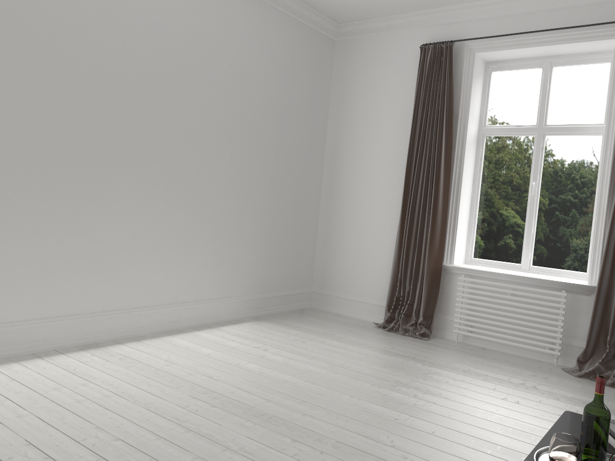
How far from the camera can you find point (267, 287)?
5.21 m

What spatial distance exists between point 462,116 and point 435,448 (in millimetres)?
3219

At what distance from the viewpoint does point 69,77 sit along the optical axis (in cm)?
343

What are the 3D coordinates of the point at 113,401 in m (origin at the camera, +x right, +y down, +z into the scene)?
(-1.00, 0.88, 2.74)

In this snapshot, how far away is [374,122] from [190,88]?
1.99 m

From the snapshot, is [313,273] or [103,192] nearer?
[103,192]

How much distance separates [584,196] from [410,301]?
175cm

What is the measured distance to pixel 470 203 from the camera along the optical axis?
16.7ft

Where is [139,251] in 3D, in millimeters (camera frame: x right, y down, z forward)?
(-1254, 155, 3980)

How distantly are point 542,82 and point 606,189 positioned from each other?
3.89ft

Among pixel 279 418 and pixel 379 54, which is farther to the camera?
pixel 379 54

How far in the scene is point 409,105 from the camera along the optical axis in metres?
5.16

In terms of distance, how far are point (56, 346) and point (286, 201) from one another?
2534 millimetres

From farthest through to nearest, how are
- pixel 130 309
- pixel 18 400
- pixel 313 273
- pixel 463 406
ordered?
pixel 313 273
pixel 130 309
pixel 463 406
pixel 18 400

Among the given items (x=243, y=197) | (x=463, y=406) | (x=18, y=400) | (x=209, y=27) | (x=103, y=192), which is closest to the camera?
(x=18, y=400)

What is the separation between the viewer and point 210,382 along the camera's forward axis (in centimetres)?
316

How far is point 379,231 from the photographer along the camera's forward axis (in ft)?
17.5

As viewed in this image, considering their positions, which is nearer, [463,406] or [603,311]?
[463,406]

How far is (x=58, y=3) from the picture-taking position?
3.32 meters

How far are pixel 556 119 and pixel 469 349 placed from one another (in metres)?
2.16

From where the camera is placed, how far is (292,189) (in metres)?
5.37

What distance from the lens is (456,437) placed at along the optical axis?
2679 millimetres

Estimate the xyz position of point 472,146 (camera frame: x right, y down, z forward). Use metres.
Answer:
(1.54, -0.78, 4.99)
